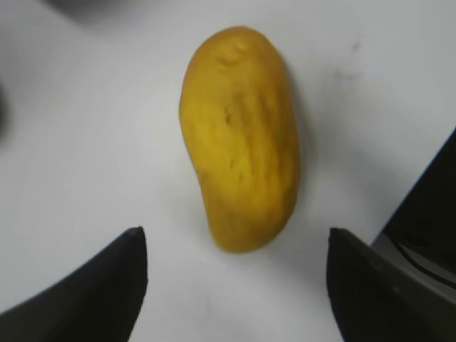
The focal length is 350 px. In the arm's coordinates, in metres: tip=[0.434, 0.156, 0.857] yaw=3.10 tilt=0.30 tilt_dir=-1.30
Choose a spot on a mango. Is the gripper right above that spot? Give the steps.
Mango: pixel (241, 136)
Going straight down, the gripper lands at: (244, 222)
Error right in the picture ≈ -0.002 m
Error up in the picture ≈ 0.041 m
Picture right, in the arm's axes = (cos(yaw), sin(yaw)) = (cos(3.10), sin(3.10)) = (-0.999, 0.042)
Picture up, in the arm's axes = (-sin(yaw), cos(yaw)) = (-0.042, -0.999)
Move = error right × picture right + error up × picture up = -0.002 × (-0.999, 0.042) + 0.041 × (-0.042, -0.999) = (0.000, -0.041) m
Target = tip + move = (0.434, 0.156) + (0.000, -0.041) = (0.434, 0.115) m
Length of the move = √(0.000² + (-0.041)²) = 0.041 m
Lined up (within 0.02 m)? 0.041 ≥ 0.02, so no
